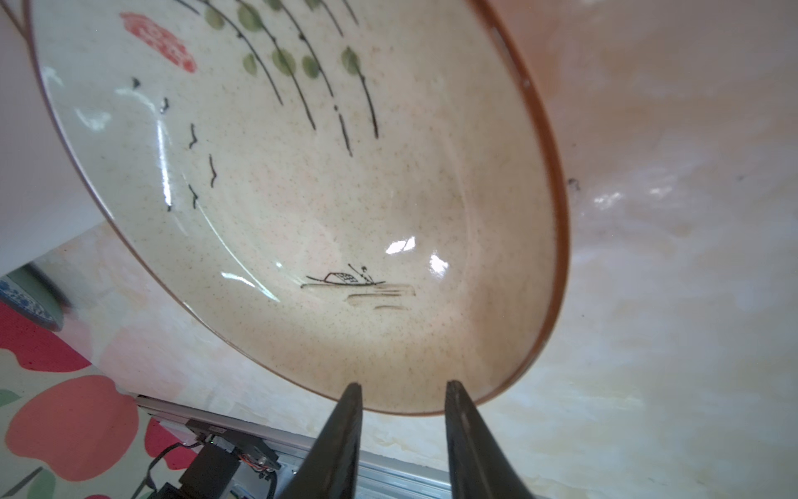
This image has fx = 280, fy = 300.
<question>Is the arm lined up on the cream willow-painted plate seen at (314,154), give or take 0.034 m? Yes or no?</question>
<answer>no</answer>
<question>Looking down the gripper's axis, how far ahead of the tips is the cream willow-painted plate? Give it in m. Roughly is fine. Use a full sentence.</question>
<answer>The gripper's remaining advance to be level with the cream willow-painted plate is 0.04 m.</answer>
